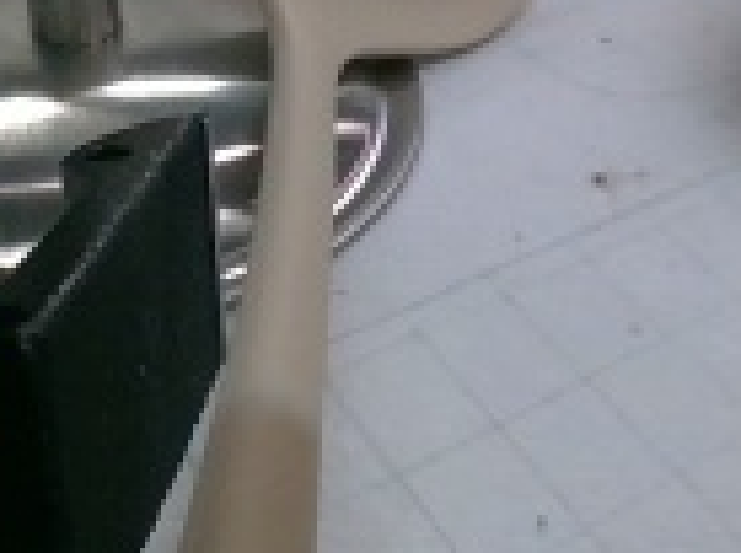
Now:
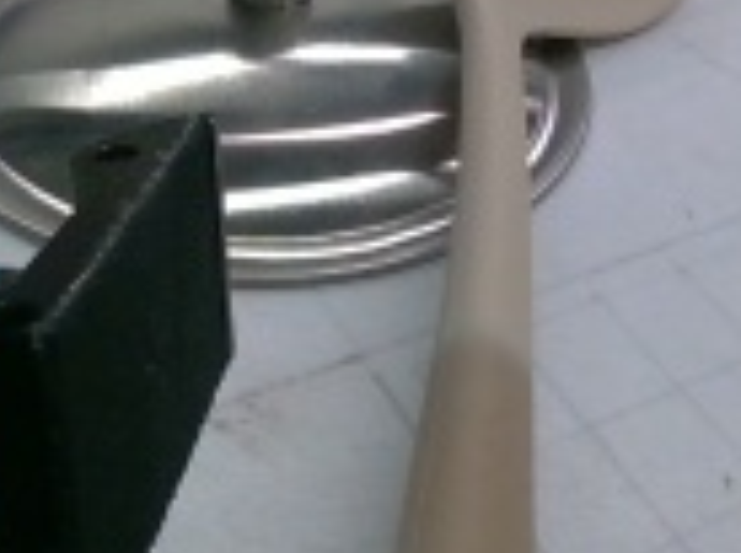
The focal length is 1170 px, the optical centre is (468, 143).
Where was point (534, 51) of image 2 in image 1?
[361, 72]
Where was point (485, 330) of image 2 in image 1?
[268, 384]
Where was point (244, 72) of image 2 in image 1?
[46, 115]
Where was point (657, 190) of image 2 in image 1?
[487, 212]
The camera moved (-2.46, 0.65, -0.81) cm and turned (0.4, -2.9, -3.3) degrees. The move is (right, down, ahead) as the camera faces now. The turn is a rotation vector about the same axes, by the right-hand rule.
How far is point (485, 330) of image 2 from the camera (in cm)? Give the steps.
In image 1: (268, 384)
Lens distortion: small
Without the rotation = (268, 384) rotated by (-0.4, 2.9, 3.3) degrees = (315, 381)
Shift in x = 315 - 485 = -170 px
Pixels from centre = 315 - 468 = -153 px
Depth = (focal length * move right - pixels from centre * move ahead) / shift = (1170 * (-2.46) - (-153) * (-0.81)) / (-170) = (-2878.2 - 123.93) / (-170) = -3002.13 / (-170) = 17.7 cm
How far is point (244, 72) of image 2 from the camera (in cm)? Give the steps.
In image 1: (46, 115)
Lens distortion: small
Without the rotation = (46, 115) rotated by (-0.4, 2.9, 3.3) degrees = (114, 101)
Shift in x = 114 - 244 = -130 px
Pixels from centre = 114 - 468 = -354 px
Depth = (focal length * move right - pixels from centre * move ahead) / shift = (1170 * (-2.46) - (-354) * (-0.81)) / (-130) = (-2878.2 - 286.74) / (-130) = -3164.94 / (-130) = 24.3 cm
